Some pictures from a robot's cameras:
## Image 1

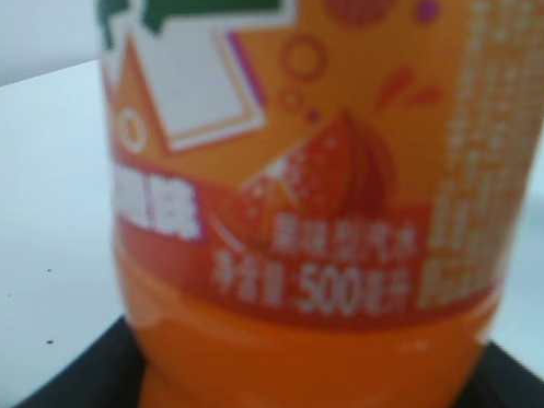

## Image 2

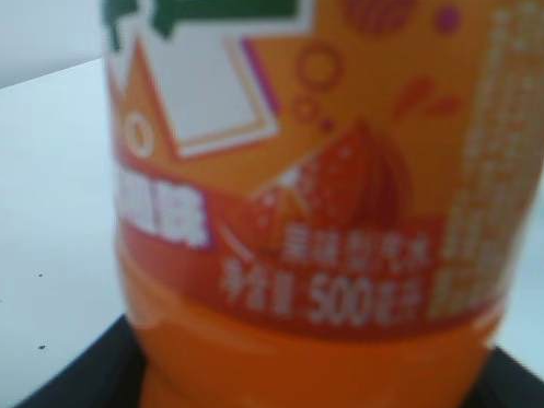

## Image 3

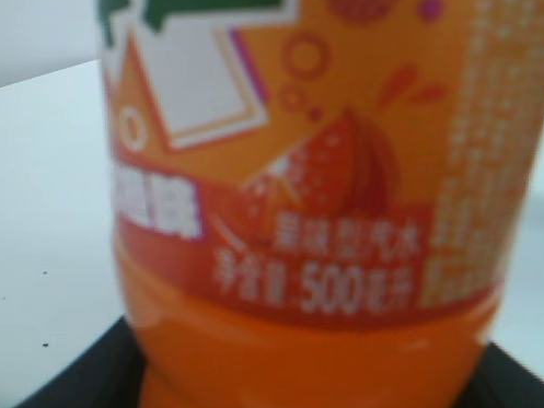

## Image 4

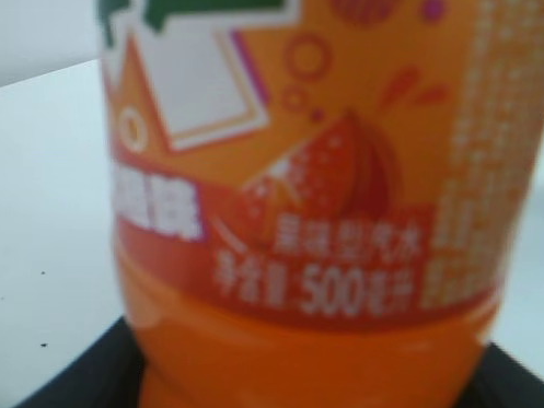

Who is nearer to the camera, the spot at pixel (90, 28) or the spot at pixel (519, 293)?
spot at pixel (519, 293)

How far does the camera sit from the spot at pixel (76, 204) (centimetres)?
35.4

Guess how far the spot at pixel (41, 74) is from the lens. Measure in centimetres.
62.3

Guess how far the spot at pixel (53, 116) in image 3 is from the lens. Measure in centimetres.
47.2

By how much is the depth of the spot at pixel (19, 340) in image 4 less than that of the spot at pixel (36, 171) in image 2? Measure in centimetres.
13.9

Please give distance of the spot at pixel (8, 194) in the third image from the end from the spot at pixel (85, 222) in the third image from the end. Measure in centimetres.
6.3

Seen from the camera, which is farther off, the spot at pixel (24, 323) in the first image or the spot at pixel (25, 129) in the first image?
spot at pixel (25, 129) in the first image

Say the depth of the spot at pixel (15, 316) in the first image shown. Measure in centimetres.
26.0

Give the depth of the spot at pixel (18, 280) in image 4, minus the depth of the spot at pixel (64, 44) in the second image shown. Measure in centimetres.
-36.2

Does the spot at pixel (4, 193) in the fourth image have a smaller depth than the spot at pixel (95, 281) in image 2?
nope

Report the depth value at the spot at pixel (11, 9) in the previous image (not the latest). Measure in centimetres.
57.8

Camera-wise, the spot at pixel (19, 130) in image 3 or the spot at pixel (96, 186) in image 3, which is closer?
spot at pixel (96, 186) in image 3

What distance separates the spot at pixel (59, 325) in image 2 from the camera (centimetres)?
26.0

